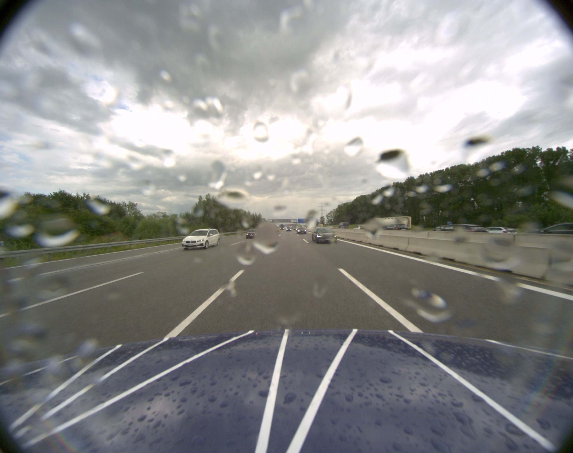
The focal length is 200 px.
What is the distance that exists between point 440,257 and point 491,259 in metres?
2.13

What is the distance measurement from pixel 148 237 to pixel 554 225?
79481 millimetres

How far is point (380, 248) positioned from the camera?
47.3 ft

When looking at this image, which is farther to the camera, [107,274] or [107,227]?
[107,227]

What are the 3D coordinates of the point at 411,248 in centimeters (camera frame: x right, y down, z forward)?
(672, 105, 1095)

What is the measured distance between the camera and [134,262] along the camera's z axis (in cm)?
1103

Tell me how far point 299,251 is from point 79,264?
39.7 ft

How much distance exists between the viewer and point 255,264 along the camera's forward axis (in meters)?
9.20

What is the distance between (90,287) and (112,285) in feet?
1.86

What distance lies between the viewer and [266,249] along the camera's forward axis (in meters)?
15.2

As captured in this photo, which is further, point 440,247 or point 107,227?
point 107,227

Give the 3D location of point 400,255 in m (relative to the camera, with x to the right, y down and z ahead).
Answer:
(6.01, 1.44, 10.72)

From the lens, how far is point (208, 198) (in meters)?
49.3

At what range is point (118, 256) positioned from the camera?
13.8 meters

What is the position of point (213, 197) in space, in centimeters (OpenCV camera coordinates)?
(-1823, -761, 4930)

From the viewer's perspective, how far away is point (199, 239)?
15.5m

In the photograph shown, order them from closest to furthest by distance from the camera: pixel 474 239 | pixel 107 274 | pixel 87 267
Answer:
1. pixel 107 274
2. pixel 87 267
3. pixel 474 239

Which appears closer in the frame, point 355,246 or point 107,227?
point 355,246

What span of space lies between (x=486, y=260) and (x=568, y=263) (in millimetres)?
2025

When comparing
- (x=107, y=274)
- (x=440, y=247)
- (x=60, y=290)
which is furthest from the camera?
(x=440, y=247)

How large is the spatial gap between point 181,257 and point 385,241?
13.4 m

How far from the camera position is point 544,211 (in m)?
47.0

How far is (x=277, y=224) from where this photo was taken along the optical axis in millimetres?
74249
